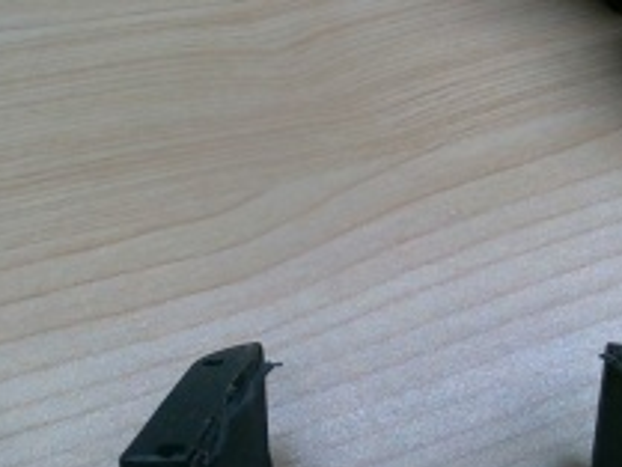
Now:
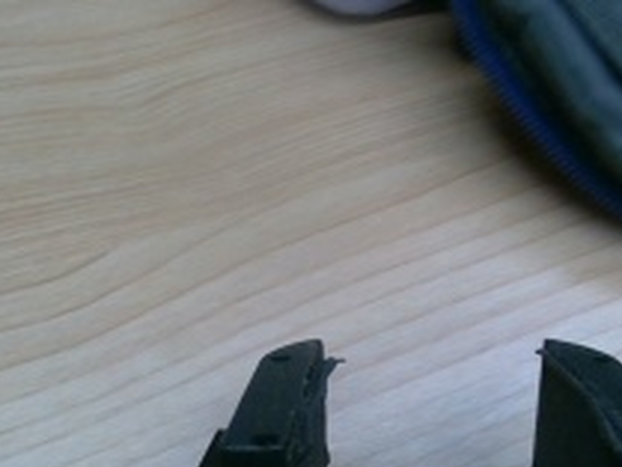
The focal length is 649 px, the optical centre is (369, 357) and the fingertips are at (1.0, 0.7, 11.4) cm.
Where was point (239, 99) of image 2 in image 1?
[384, 46]
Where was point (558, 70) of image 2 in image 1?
out of view
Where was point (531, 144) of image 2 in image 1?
out of view
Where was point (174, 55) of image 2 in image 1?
[315, 1]
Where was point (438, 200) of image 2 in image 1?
[598, 150]
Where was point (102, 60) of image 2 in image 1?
[248, 4]
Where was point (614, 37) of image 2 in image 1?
out of view
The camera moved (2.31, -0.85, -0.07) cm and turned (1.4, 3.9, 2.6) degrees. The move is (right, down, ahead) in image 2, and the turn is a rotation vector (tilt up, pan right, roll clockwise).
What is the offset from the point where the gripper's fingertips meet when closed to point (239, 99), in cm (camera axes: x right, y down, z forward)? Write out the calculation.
Match in image 1: (384, 46)
Lens distortion: small
Without the rotation = (384, 46) rotated by (-1.4, -3.9, -2.6) degrees = (326, 65)
Parallax in x = 326 - 239 = 87 px
Pixels from centre = 326 - 369 = -43 px
Depth = (focal length * move right - pixels from centre * move ahead) / parallax = (649 * 2.31 - (-43) * (-0.07)) / 87 = (1499.19 - 3.01) / 87 = 1496.18 / 87 = 17.2 cm
Right of the camera = (x - centre x) * depth / focal length = (239 - 369) * 17.2 / 649 = -3.4 cm
Down from the camera = (y - centre y) * depth / focal length = (99 - 357) * 17.2 / 649 = -6.8 cm
From the fingertips = (right, down, depth) - fingertips = (-3.4, -6.8, 17.2) - (1.0, 0.7, 11.4) = (-4.4, -7.5, 5.8) cm
Would closing now pinch that exact spot? no
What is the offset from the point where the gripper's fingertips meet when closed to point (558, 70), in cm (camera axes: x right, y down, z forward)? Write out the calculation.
Match in image 1: out of view, so can't triangulate
Estimated depth ~ 13.4 cm
Right of the camera = (x - centre x) * depth / focal length = (558 - 369) * 13.4 / 649 = 3.9 cm
Down from the camera = (y - centre y) * depth / focal length = (70 - 357) * 13.4 / 649 = -5.9 cm
From the fingertips = (right, down, depth) - fingertips = (3.9, -5.9, 13.4) - (1.0, 0.7, 11.4) = (2.9, -6.6, 2.0) cm
Would closing now pinch that exact spot? no
